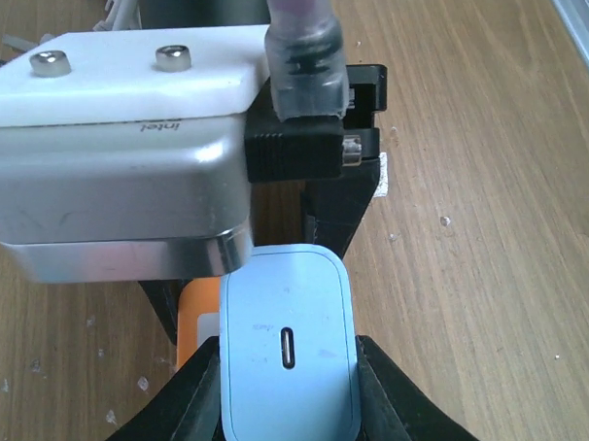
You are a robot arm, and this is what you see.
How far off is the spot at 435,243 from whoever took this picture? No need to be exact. Roughly 7 in from the viewpoint.
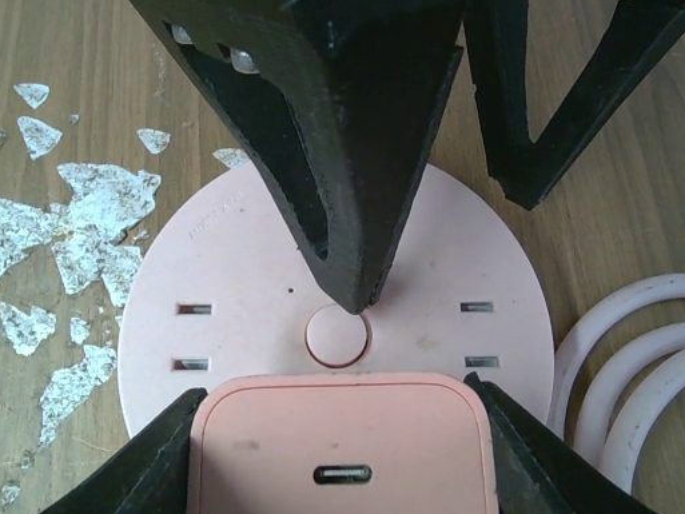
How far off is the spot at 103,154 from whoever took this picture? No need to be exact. Roughly 7 in from the viewpoint.
